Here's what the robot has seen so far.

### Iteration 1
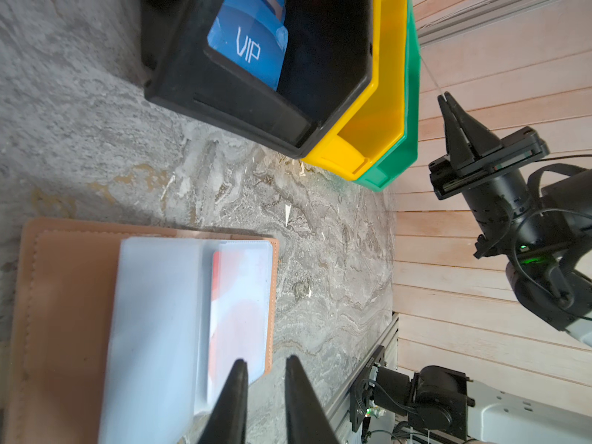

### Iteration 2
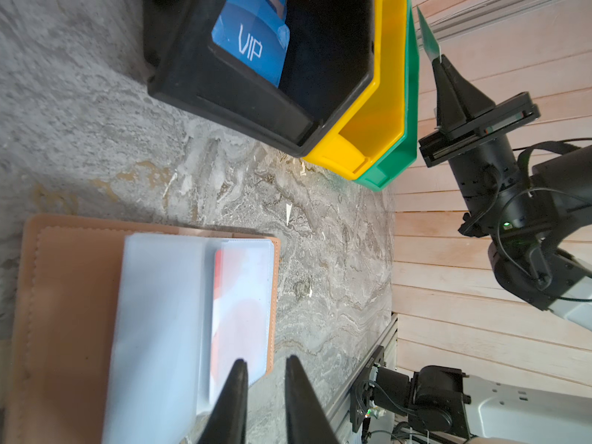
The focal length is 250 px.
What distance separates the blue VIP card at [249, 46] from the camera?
0.151 m.
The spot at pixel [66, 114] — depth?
0.089 m.
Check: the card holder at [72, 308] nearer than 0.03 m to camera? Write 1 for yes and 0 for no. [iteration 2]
0
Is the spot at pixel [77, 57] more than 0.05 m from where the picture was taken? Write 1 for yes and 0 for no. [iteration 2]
1
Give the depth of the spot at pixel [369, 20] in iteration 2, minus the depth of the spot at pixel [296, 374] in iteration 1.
0.080 m.
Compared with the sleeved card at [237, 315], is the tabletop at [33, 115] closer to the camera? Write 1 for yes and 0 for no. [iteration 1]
1
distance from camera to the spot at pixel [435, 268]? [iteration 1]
0.719 m.
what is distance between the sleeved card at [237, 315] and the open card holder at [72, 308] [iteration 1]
0.091 m.
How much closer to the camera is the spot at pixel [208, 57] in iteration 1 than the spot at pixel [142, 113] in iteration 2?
0.020 m.
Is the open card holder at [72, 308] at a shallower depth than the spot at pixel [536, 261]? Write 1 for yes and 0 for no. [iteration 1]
1
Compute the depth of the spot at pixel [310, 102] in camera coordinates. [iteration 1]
0.179 m.
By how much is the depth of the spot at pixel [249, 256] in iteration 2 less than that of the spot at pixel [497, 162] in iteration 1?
0.121 m.
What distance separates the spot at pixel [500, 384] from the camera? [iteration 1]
0.658 m.
